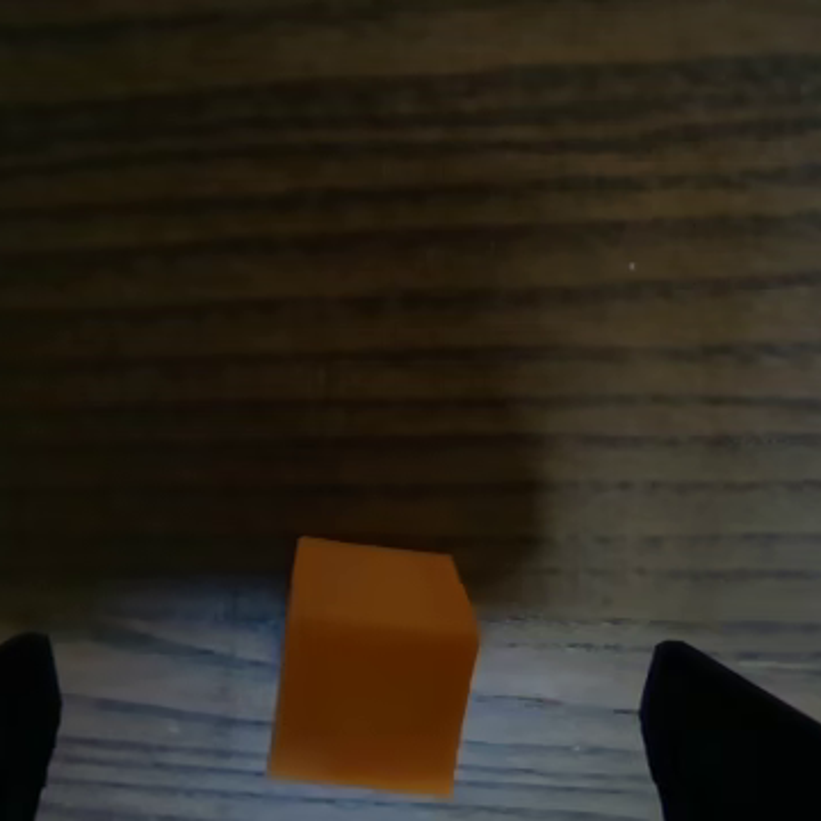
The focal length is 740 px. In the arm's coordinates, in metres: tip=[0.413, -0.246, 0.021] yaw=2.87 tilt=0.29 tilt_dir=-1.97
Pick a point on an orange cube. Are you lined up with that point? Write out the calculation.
Orange cube: pixel (370, 662)
Spot straight below the gripper: (344, 680)
Offset right in the image ≈ 0.003 m
Offset up in the image ≈ 0.003 m
Image right, in the arm's axes = (cos(yaw), sin(yaw)) = (cos(2.87), sin(2.87)) = (-0.963, 0.268)
Image up, in the arm's axes = (-sin(yaw), cos(yaw)) = (-0.268, -0.963)
Move = offset right × image right + offset up × image up = 0.003 × (-0.963, 0.268) + 0.003 × (-0.268, -0.963) = (-0.004, -0.002) m
Goal = tip + move = (0.413, -0.246) + (-0.004, -0.002) = (0.409, -0.248) m
Length of the move = √((-0.004)² + (-0.002)²) = 0.004 m
Lined up (within 0.02 m)? 0.004 < 0.02, so yes
